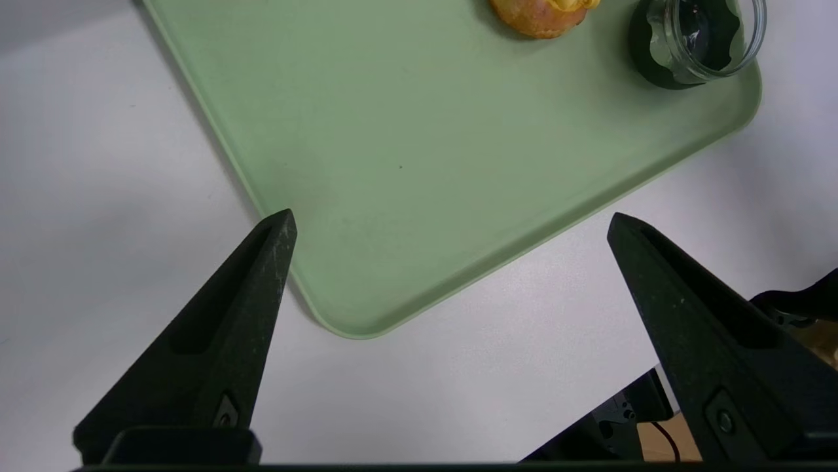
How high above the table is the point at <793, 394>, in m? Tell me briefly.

It's 0.218 m up.

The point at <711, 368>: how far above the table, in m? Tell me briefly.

Its height is 0.204 m.

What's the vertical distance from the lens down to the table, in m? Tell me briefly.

The camera is at 0.264 m.

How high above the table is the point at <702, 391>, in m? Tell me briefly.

Its height is 0.201 m.

